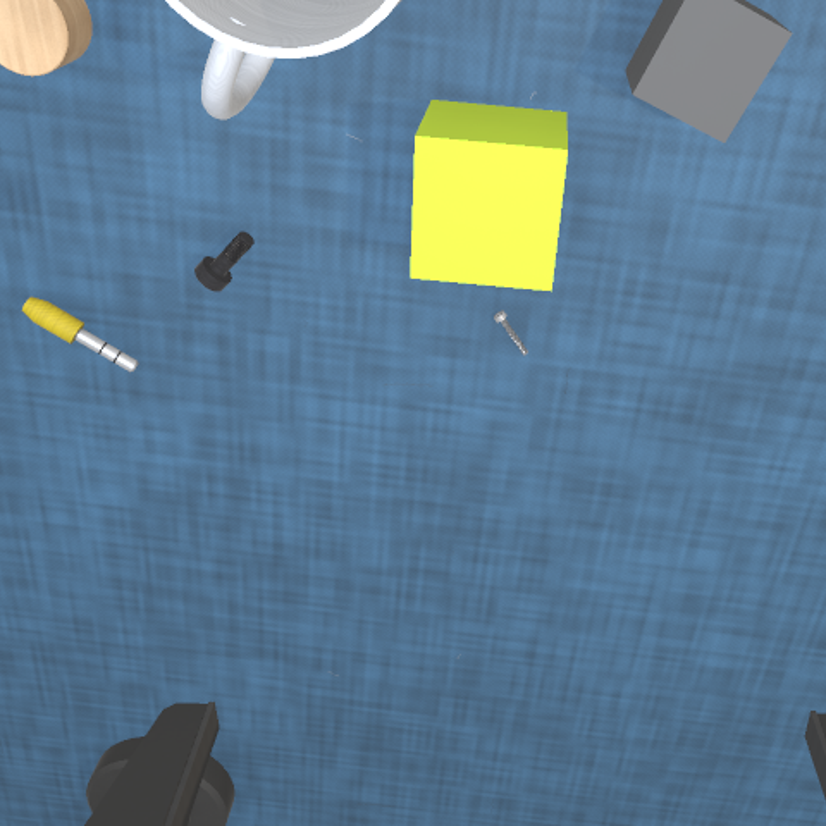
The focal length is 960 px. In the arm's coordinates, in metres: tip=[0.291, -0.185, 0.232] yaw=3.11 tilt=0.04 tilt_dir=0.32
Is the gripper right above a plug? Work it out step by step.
Plug: at (73, 331)
Going straight down, the gripper lands at: (538, 167)
Error right in the image ≈ -0.214 m
Error up in the image ≈ -0.093 m
Image right, in the arm's axes = (cos(yaw), sin(yaw)) = (cos(3.11), sin(3.11)) = (-1.000, 0.032)
Image up, in the arm's axes = (-sin(yaw), cos(yaw)) = (-0.032, -1.000)
Move = error right * image right + error up * image up = -0.214 * (-1.000, 0.032) + (-0.093) * (-0.032, -1.000) = (0.217, 0.086) m
New position = tip + move = (0.291, -0.185) + (0.217, 0.086) = (0.508, -0.099) m
Length of the move = sqrt(0.217^2 + 0.086^2) = 0.233 m
Lined up (within 0.02 m)? 0.233 >= 0.02, so no
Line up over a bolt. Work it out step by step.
Bolt: at (510, 331)
Going straight down, the gripper lands at: (538, 167)
Error right in the image ≈ -0.012 m
Error up in the image ≈ -0.091 m
Image right, in the arm's axes = (cos(yaw), sin(yaw)) = (cos(3.11), sin(3.11)) = (-1.000, 0.032)
Image up, in the arm's axes = (-sin(yaw), cos(yaw)) = (-0.032, -1.000)
Move = error right * image right + error up * image up = -0.012 * (-1.000, 0.032) + (-0.091) * (-0.032, -1.000) = (0.015, 0.091) m
New position = tip + move = (0.291, -0.185) + (0.015, 0.091) = (0.306, -0.094) m
Length of the move = sqrt(0.015^2 + 0.091^2) = 0.092 m
Lined up already (within 0.02 m)? 0.092 >= 0.02, so no
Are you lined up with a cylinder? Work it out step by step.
Cylinder: at (33, 33)
Going straight down, the gripper lands at: (538, 167)
Error right in the image ≈ -0.193 m
Error up in the image ≈ 0.039 m
Image right, in the arm's axes = (cos(yaw), sin(yaw)) = (cos(3.11), sin(3.11)) = (-1.000, 0.032)
Image up, in the arm's axes = (-sin(yaw), cos(yaw)) = (-0.032, -1.000)
Move = error right * image right + error up * image up = -0.193 * (-1.000, 0.032) + 0.039 * (-0.032, -1.000) = (0.192, -0.045) m
New position = tip + move = (0.291, -0.185) + (0.192, -0.045) = (0.483, -0.230) m
Length of the move = sqrt(0.192^2 + (-0.045)^2) = 0.197 m
Lined up (within 0.02 m)? 0.197 >= 0.02, so no
